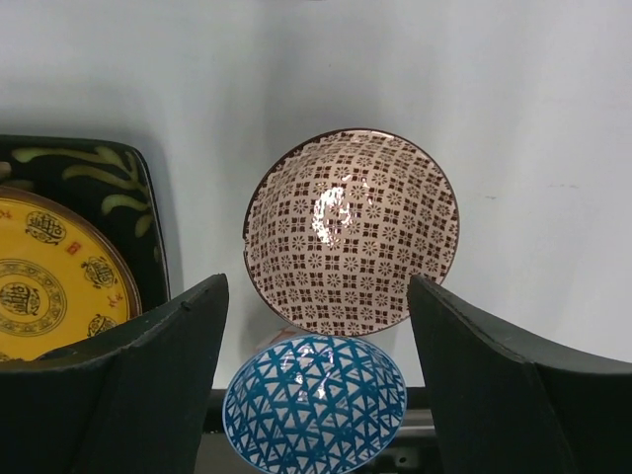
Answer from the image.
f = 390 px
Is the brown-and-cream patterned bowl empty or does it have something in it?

The brown-and-cream patterned bowl is empty.

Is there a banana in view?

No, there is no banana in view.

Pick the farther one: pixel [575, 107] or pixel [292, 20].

My answer is pixel [575, 107].

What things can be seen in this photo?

A brown-and-cream patterned bowl, a blue patterned bowl, a yellow round dish, a dark green dish and black gripper fingers

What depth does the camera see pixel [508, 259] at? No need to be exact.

292 mm from the camera.

